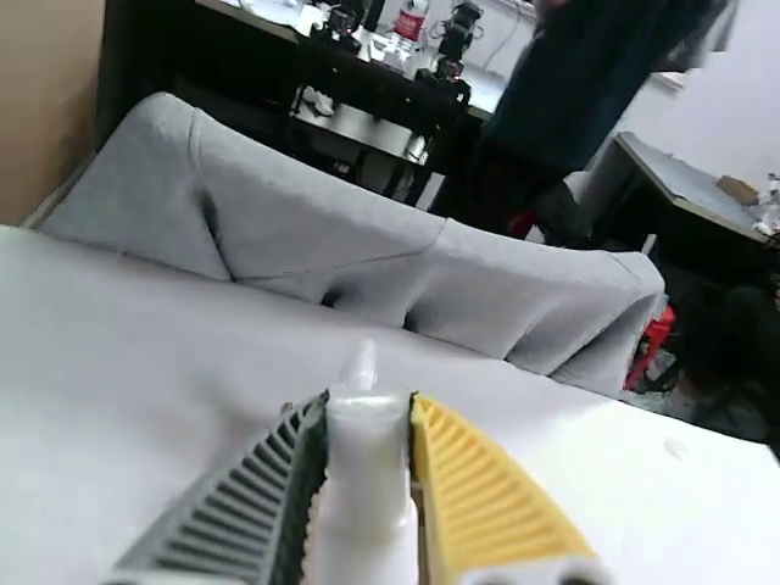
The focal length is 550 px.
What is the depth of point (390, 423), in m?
0.120
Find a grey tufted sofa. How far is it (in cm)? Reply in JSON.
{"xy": [367, 269], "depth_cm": 47.8}
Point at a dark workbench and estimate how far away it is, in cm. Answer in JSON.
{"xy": [355, 85], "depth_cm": 124.5}
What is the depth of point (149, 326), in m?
0.461
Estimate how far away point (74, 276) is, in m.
0.473
